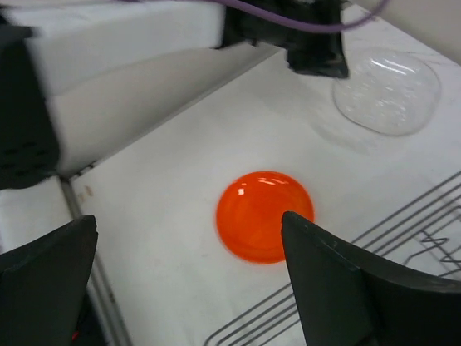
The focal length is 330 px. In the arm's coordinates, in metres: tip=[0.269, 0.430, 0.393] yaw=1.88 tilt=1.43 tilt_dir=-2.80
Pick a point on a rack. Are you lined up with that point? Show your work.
Rack: pixel (262, 342)
Spot straight below the gripper: (260, 326)
Error right in the image ≈ 0.000 m
Error up in the image ≈ -0.020 m
Image right, in the arm's axes = (cos(yaw), sin(yaw)) = (cos(1.88), sin(1.88)) = (-0.304, 0.953)
Image up, in the arm's axes = (-sin(yaw), cos(yaw)) = (-0.953, -0.304)
Move = error right × image right + error up × image up = 0.000 × (-0.304, 0.953) + (-0.020) × (-0.953, -0.304) = (0.019, 0.006) m
New position = tip + move = (0.269, 0.430) + (0.019, 0.006) = (0.288, 0.436) m
Distance to move = √(0.019² + 0.006²) = 0.01992 m
Lined up (within 0.02 m)? 0.01992 < 0.02, so yes
